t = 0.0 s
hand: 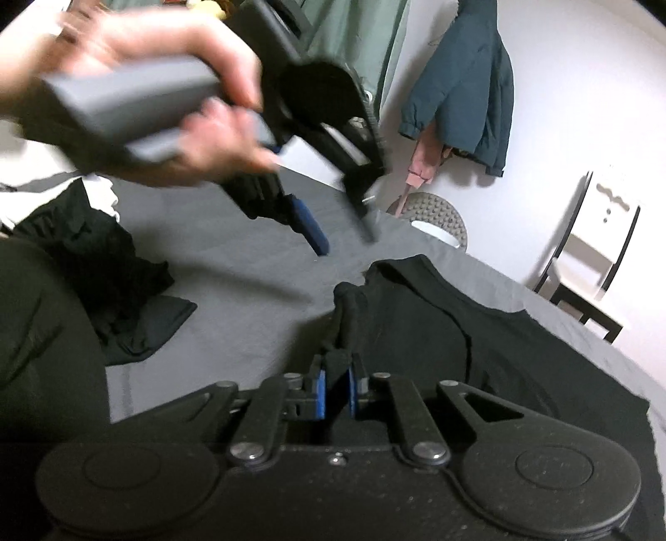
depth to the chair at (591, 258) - 115.3 cm
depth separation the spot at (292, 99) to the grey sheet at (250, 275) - 18.7 cm
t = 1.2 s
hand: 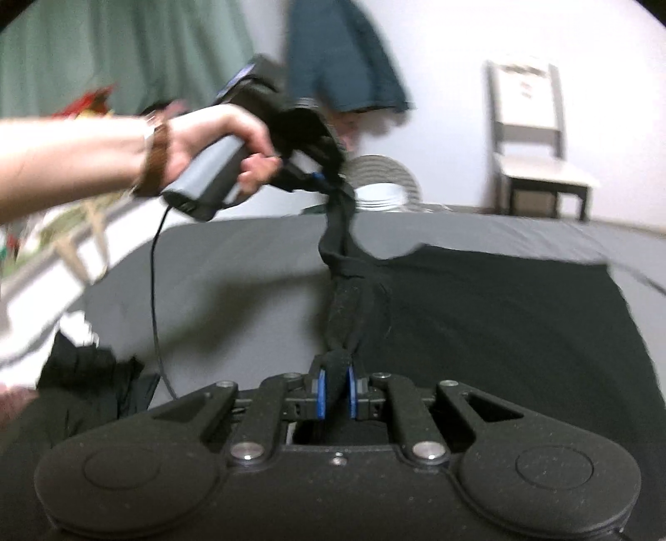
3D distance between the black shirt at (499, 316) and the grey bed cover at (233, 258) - 48.4 cm
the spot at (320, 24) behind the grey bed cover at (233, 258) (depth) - 33.6 cm
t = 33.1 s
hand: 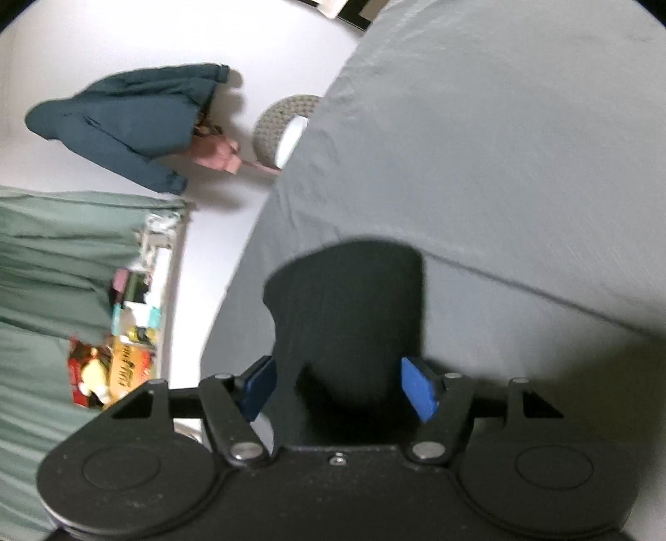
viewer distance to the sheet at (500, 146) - 13.9 cm
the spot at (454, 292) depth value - 14.9 cm
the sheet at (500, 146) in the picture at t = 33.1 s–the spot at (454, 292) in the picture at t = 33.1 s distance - 8.6 cm
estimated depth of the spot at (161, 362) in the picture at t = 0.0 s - 21.2 cm
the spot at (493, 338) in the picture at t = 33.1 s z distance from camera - 12.5 cm
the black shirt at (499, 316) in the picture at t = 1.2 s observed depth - 31.2 cm
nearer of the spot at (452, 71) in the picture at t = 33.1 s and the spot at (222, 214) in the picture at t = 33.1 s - the spot at (452, 71) in the picture at t = 33.1 s
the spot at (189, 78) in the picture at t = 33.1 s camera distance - 96.1 cm
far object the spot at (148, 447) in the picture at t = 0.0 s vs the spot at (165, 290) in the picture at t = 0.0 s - the spot at (165, 290) in the picture at t = 0.0 s
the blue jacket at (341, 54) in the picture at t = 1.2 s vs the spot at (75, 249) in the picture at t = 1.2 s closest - the spot at (75, 249) in the picture at t = 1.2 s
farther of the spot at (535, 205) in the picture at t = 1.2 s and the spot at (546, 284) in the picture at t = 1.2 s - the spot at (535, 205) in the picture at t = 1.2 s
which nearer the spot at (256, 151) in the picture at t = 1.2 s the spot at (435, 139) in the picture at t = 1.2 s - the spot at (256, 151) in the picture at t = 1.2 s
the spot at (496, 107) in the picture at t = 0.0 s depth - 107.6 cm
